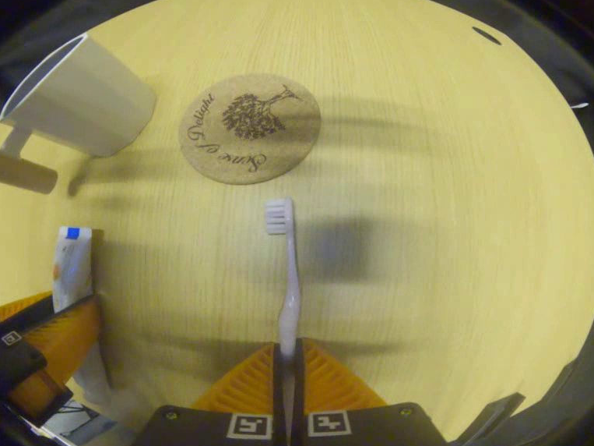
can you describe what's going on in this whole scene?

a gripper with orange fingers is holding a pale toothbrush over a light wood-look table. a round cork-coloured coaster with a tree design sits beyond it, with a white cup-like container at the upper left. a white tube is by another orange gripper finger on the left.

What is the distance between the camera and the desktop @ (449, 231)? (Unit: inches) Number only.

5.7

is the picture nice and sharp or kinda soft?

a bit soft and hazy

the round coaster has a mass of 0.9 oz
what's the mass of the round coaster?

0.9 oz

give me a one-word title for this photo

toothbrush

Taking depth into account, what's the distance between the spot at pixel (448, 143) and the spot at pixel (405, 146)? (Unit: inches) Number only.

1.6

